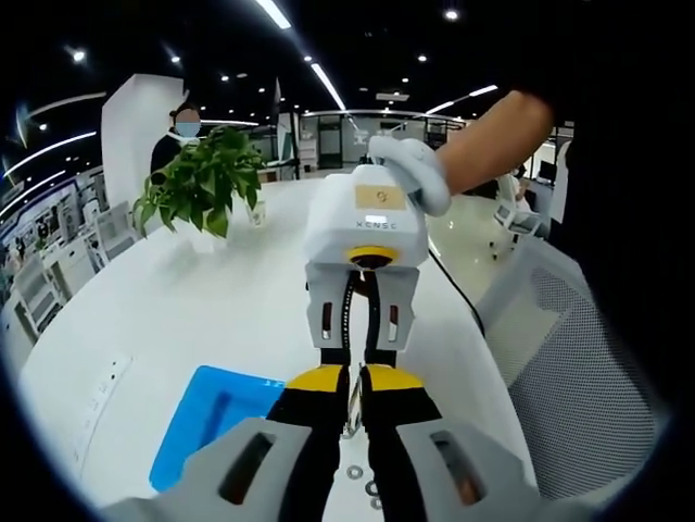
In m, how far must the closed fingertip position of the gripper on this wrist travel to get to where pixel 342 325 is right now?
0.052

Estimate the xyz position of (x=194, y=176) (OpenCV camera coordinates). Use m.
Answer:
(-0.356, -0.192, 0.405)

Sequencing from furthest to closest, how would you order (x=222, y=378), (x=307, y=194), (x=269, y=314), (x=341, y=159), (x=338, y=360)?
(x=341, y=159) → (x=307, y=194) → (x=269, y=314) → (x=222, y=378) → (x=338, y=360)

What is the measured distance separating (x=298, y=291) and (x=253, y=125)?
5.890 metres

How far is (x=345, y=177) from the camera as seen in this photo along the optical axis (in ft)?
0.402

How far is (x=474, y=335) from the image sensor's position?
30.3cm

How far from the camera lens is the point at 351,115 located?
203.73 inches

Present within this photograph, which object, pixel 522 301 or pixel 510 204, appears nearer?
pixel 522 301

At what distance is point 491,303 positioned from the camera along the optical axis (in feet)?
1.065

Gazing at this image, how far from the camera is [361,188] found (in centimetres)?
11.5

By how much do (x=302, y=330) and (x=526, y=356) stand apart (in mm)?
335

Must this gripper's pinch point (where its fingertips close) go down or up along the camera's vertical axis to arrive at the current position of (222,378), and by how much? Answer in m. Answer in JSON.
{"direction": "down", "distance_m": 0.072}

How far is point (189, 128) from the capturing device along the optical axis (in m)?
1.039

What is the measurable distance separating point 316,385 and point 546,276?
327 mm

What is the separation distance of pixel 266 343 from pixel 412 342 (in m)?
0.211

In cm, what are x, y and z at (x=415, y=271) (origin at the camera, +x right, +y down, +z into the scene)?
(4.8, 0.7, 16.8)

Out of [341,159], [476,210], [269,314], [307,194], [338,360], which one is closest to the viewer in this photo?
[338,360]

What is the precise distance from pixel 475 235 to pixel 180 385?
3.151m

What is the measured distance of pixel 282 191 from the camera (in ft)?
4.203

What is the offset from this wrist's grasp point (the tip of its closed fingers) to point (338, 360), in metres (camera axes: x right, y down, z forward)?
(-0.014, 0.015, 0.043)

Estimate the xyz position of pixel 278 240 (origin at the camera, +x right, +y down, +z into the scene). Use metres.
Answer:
(-0.209, -0.059, 0.630)

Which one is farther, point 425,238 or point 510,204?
point 510,204

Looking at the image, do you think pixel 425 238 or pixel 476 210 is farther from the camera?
pixel 476 210

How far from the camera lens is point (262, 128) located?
4649 millimetres

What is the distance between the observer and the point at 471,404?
0.675ft

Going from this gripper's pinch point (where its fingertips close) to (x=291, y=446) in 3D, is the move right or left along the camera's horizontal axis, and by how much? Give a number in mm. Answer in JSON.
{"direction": "left", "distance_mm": 20}

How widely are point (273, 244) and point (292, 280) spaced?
0.203 metres
